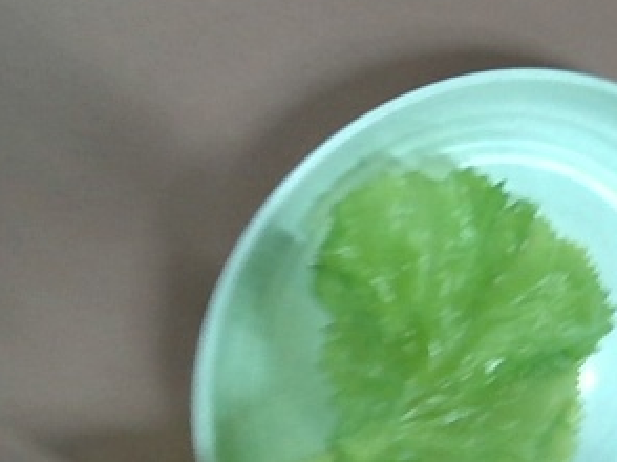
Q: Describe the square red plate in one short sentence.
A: The plate is actually round and pale mint green, not square and red.
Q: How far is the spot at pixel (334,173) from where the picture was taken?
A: Somewhere near 23.1 cm.
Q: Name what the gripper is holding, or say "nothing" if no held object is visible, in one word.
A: Nothing
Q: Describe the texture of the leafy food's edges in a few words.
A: Frilly and jagged
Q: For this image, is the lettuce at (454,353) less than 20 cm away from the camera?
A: No
